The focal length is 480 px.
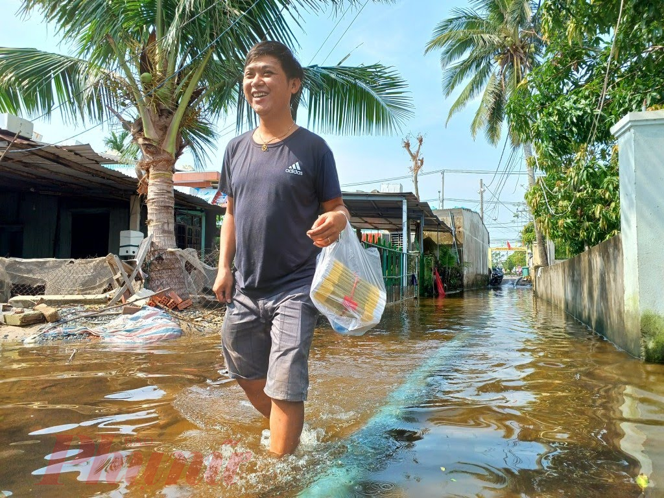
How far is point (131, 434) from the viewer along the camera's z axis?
2.47 meters

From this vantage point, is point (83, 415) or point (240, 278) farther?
point (83, 415)

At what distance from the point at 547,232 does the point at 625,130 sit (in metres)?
4.89

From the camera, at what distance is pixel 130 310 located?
6289 mm

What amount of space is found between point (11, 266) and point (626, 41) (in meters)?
9.59

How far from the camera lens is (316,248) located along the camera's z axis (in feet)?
7.36

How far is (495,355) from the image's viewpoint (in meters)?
4.99

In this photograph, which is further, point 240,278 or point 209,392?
point 209,392

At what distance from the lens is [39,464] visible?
6.84 feet

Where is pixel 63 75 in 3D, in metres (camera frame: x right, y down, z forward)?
(-4.72, -3.05, 8.36)

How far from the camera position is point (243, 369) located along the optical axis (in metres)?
2.27

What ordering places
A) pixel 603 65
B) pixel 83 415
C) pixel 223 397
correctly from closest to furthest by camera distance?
1. pixel 83 415
2. pixel 223 397
3. pixel 603 65

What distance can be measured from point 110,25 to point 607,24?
264 inches

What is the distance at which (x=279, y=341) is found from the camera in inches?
81.5

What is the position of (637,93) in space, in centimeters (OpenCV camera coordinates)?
(413, -211, 643)

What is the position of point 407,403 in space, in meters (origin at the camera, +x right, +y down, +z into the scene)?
(0.51, 1.03, 3.19)

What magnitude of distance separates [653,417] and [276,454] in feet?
7.17

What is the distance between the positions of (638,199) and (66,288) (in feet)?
27.1

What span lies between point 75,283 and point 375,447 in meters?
7.28

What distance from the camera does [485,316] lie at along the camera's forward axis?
381 inches

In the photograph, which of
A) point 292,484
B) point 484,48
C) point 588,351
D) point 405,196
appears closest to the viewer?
point 292,484

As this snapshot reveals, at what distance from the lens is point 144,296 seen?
7.15m

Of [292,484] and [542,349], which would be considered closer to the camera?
[292,484]
